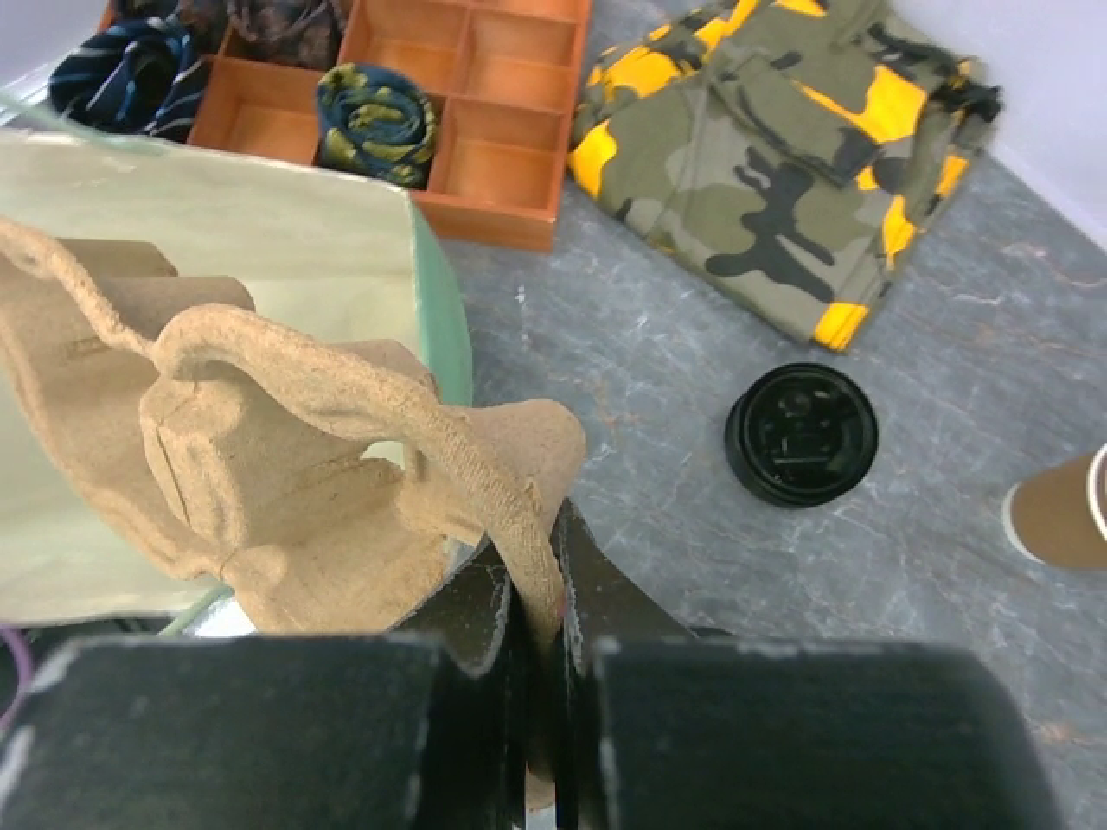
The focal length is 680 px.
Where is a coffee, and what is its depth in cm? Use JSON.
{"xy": [1055, 523], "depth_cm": 42.6}
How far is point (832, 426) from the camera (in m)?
0.442
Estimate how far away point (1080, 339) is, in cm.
52.3
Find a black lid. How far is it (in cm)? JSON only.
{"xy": [801, 431], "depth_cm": 44.5}
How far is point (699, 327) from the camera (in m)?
0.503
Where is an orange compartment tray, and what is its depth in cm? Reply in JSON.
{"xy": [493, 61], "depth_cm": 54.8}
